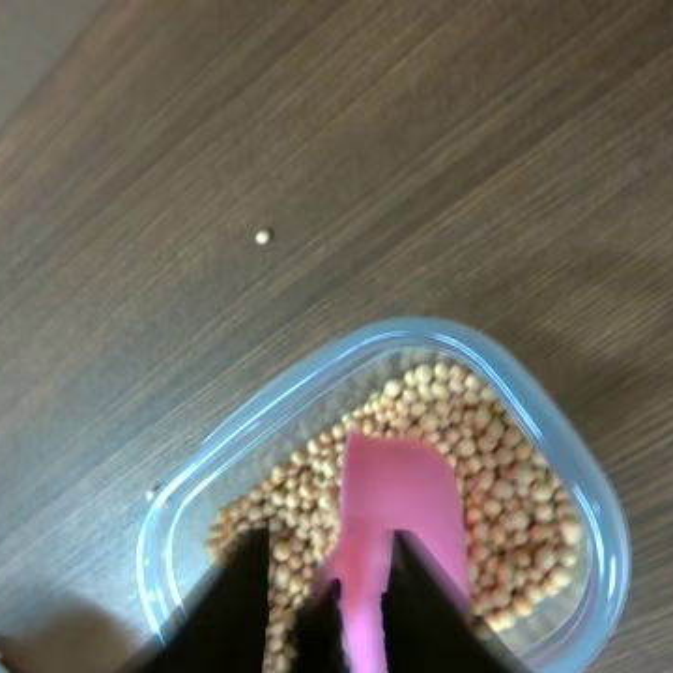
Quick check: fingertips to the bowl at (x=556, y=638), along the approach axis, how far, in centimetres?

about 4.6 centimetres

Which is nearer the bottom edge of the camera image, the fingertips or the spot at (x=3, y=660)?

the spot at (x=3, y=660)

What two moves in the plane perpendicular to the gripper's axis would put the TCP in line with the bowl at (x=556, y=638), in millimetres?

63 millimetres to the right and 75 millimetres down

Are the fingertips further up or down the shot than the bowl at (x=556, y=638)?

up

